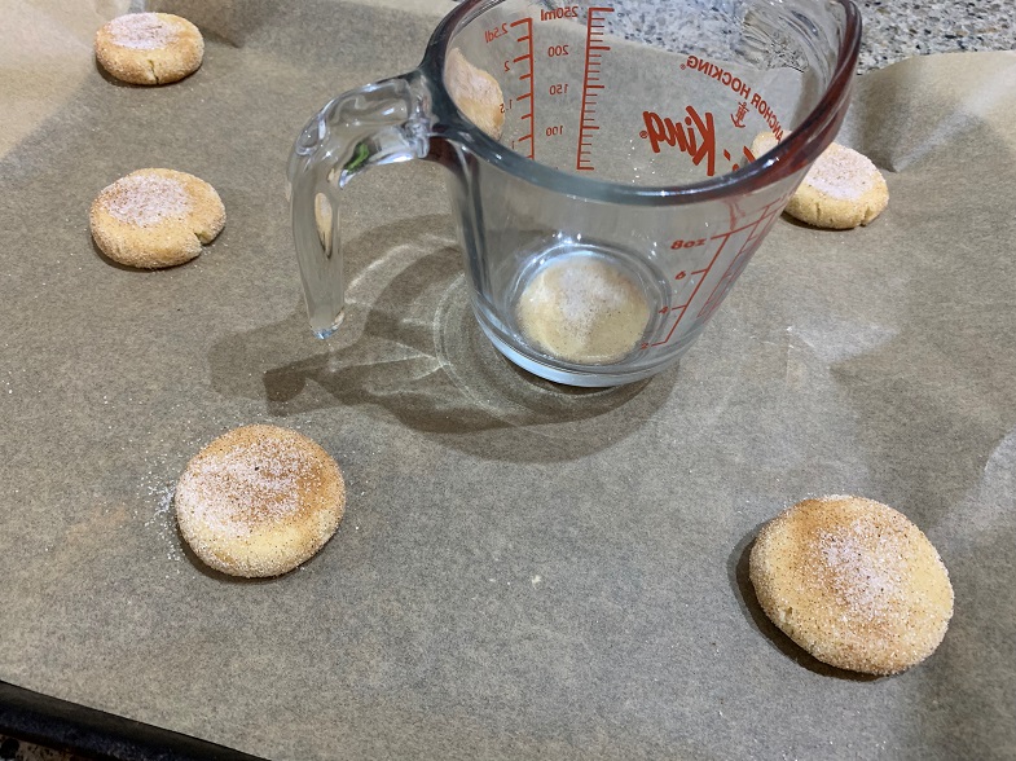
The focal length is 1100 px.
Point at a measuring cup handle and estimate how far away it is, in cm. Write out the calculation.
Pixel: (335, 165)
Edge pixels: (312, 328), (387, 79)
Apparent size = √((387 - 312)² + (328 - 79)²) = 260 px
Actual size ≈ 6.4 cm
Depth = focal length × actual size / apparent size = 1100 × 6.4 / 260 = 27.1 cm
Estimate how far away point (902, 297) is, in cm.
36.4
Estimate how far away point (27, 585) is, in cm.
29.0
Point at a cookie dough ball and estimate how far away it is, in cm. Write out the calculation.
Pixel: (853, 584)
Edge pixels: (760, 535), (944, 633)
Apparent size = √((944 - 760)² + (633 - 535)²) = 208 px
Actual size ≈ 5.5 cm
Depth = focal length × actual size / apparent size = 1100 × 5.5 / 208 = 29.1 cm
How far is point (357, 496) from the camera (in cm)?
31.3
